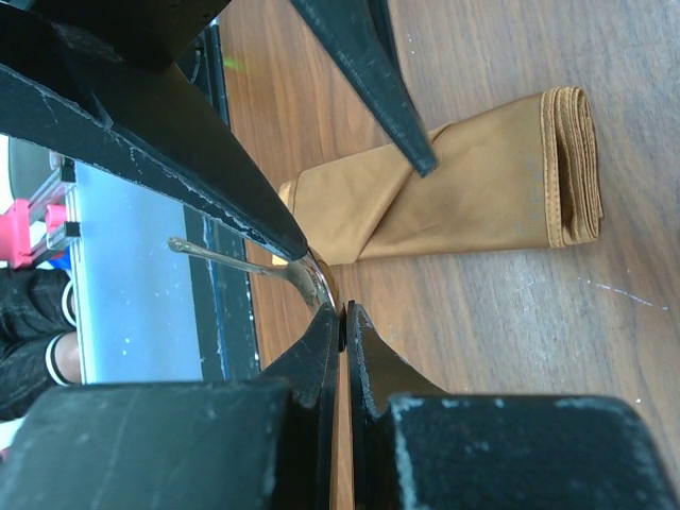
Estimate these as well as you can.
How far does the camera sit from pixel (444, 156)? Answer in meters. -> 0.278 meters
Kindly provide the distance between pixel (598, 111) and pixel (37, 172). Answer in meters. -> 1.230 meters
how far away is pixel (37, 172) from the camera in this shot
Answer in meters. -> 1.036 meters
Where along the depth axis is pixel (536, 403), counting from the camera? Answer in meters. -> 0.033 meters
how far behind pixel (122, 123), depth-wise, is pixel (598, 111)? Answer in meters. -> 0.138 meters
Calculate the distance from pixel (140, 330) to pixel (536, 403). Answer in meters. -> 0.686 meters
